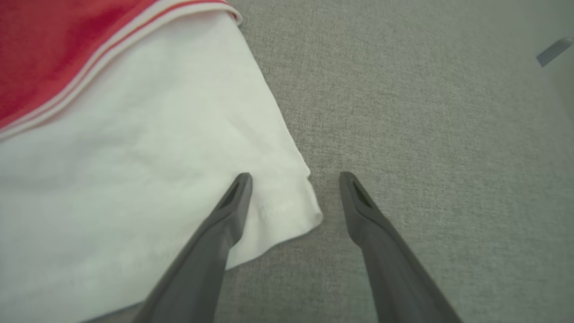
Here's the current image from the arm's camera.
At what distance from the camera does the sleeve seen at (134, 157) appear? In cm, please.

8.5 cm

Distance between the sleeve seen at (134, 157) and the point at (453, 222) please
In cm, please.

14.7 cm

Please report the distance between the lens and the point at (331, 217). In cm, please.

9.7 cm

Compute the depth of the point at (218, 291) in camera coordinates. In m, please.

0.068 m

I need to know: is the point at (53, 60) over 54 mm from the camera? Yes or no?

Yes

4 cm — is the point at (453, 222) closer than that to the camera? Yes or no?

No

